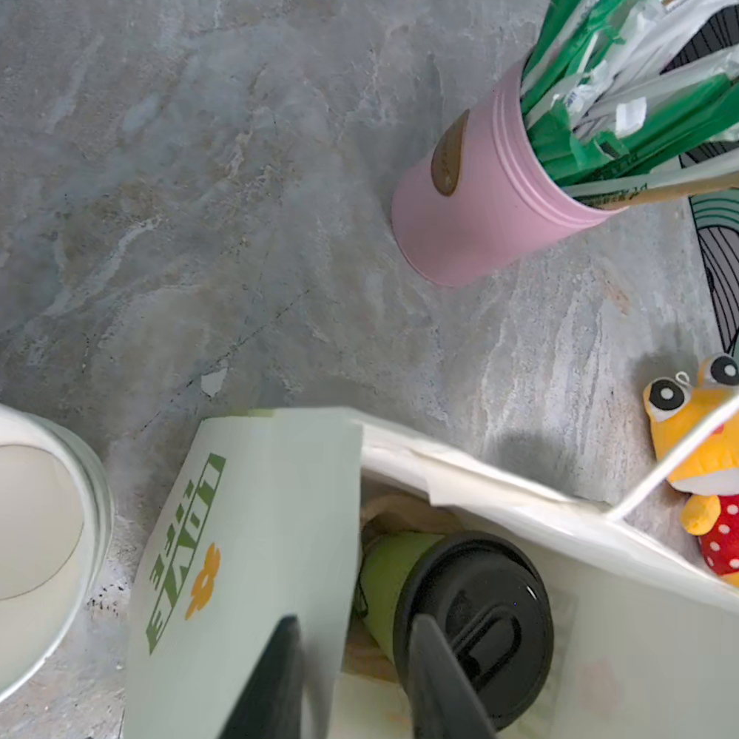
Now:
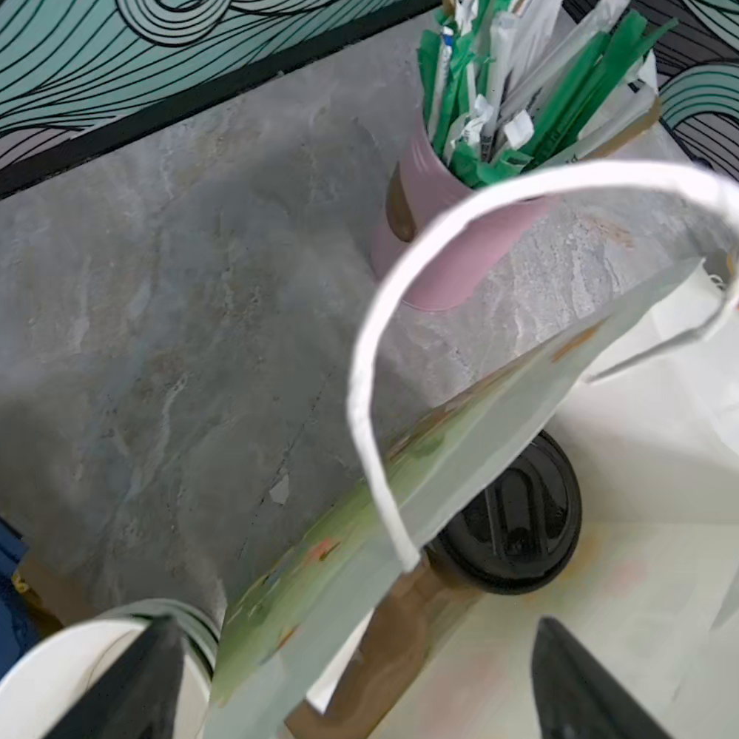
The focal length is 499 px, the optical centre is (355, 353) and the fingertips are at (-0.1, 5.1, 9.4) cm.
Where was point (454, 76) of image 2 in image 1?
[585, 30]
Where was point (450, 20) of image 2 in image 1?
out of view
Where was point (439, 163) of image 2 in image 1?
[520, 123]
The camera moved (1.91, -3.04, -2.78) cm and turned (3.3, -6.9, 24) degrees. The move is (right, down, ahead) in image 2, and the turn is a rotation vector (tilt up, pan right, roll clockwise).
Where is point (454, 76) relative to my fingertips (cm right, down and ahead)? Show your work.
In image 1: (585, 30)
Lens distortion: small
Corrected for the turn = (585, 30) rotated by (-3.3, 6.9, -24) degrees = (498, -22)
Parallax in y = -22 - 76 = -98 px
Pixels from centre = -22 - 353 = -375 px
Depth = (focal length × move down - pixels from centre × move ahead) / parallax = (499 × (-3.04) - (-375) × (-2.78)) / (-98) = (-1516.96 - 1042.5) / (-98) = -2559.46 / (-98) = 26.1 cm
Right of the camera ≈ 5.2 cm
Down from the camera ≈ -13.6 cm
From the fingertips = (right, down, depth) - fingertips = (5.2, -13.6, 26.1) - (-0.1, 5.1, 9.4) = (5.3, -18.7, 16.7) cm
Between the fingers? no
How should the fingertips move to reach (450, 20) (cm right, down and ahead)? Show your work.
In image 1: out of view, so can't triangulate
Depth ≈ 25.4 cm
Right of the camera ≈ 4.9 cm
Down from the camera ≈ -15.9 cm
From the fingertips = (right, down, depth) - fingertips = (4.9, -15.9, 25.4) - (-0.1, 5.1, 9.4) = (5.0, -21.0, 16.0) cm
Between the fingers? no
